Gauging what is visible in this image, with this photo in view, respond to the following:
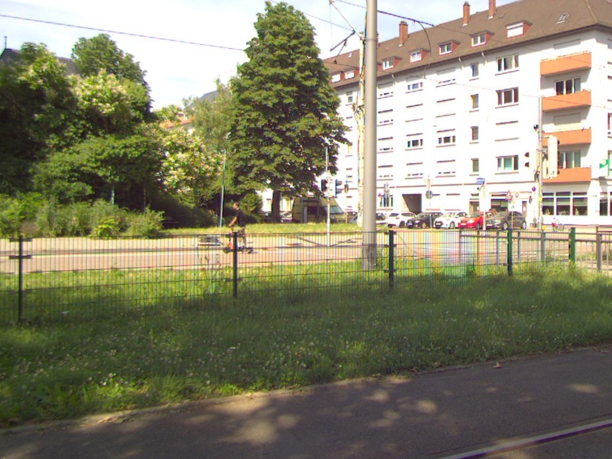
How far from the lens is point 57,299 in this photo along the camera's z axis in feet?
29.7

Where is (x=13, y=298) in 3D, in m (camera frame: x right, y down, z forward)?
(-4.25, 0.96, 9.18)

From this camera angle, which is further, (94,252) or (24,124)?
(24,124)

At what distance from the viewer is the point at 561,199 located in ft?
150

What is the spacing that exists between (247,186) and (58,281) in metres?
37.5

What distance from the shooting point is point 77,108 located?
32.9 meters

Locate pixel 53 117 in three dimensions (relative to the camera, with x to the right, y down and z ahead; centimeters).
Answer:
(-1327, -575, 3247)

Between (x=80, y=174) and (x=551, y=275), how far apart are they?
2808cm

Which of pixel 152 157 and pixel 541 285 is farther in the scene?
pixel 152 157

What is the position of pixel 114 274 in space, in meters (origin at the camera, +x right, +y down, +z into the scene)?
(-4.07, 0.90, 13.14)

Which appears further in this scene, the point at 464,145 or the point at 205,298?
the point at 464,145

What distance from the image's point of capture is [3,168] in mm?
33215

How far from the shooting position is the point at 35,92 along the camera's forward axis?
33276 mm

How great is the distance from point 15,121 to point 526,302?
35.3 metres

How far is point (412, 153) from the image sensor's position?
5884 cm

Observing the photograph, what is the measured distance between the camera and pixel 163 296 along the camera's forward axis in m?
8.92

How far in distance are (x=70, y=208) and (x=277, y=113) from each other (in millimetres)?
16801

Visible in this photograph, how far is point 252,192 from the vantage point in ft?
172

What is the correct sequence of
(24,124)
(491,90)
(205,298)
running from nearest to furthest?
(205,298)
(24,124)
(491,90)

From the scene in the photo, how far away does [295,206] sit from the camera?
5321 cm

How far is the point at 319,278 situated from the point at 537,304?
169 inches

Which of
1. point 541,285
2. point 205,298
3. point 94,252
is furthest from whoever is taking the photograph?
point 94,252

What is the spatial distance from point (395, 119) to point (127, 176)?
107 ft
